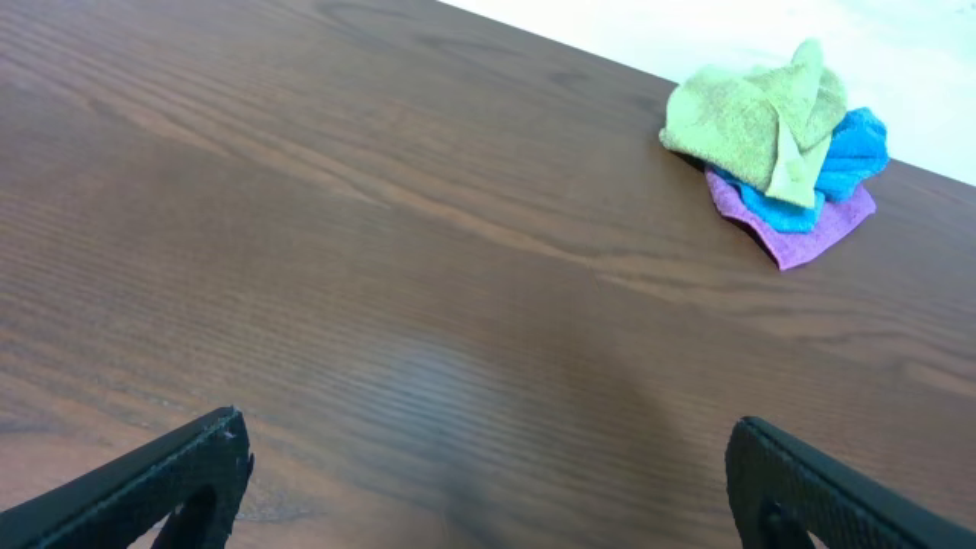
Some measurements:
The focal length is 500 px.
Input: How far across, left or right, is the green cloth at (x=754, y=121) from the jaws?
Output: right: 21.6 centimeters
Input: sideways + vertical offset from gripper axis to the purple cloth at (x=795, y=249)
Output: right: 24.2 centimeters and down: 7.2 centimeters
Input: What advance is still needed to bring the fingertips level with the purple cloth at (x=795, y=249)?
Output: 28.8 centimeters
